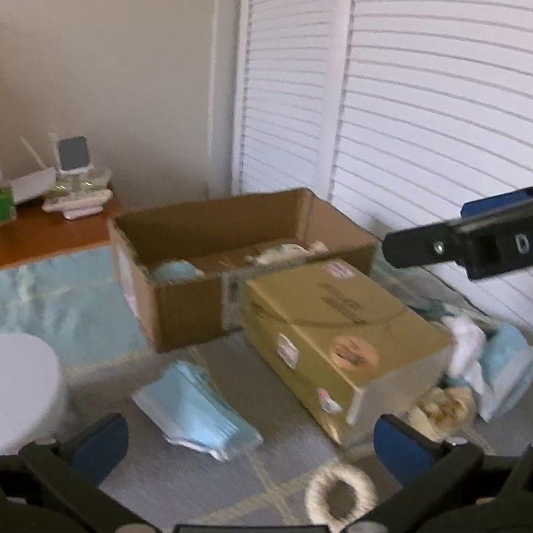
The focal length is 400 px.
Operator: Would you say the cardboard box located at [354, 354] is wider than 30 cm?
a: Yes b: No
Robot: b: No
